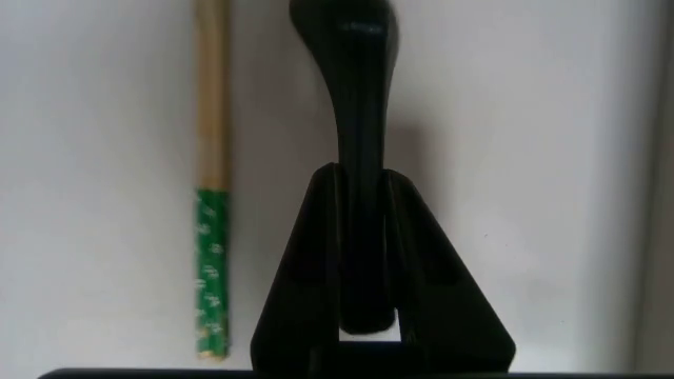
<question>Say the depth of pixel column 568, row 165.</question>
<answer>Pixel column 568, row 165 has a depth from the camera of 6.0 inches.</answer>
<question>Along the viewing direction, how far away is pixel column 501, row 94?</question>
<answer>In camera coordinates, pixel column 501, row 94 has a depth of 5.8 inches.</answer>
<question>Is pixel column 551, row 259 more distant from the camera than 4 inches?</question>
<answer>yes</answer>
<question>depth from camera for pixel column 656, row 210</question>
<answer>The depth of pixel column 656, row 210 is 6.0 inches.</answer>
<question>how far apart pixel column 114, row 251 and pixel column 551, row 259</question>
<answer>Pixel column 114, row 251 and pixel column 551, row 259 sit about 7.8 inches from each other.</answer>
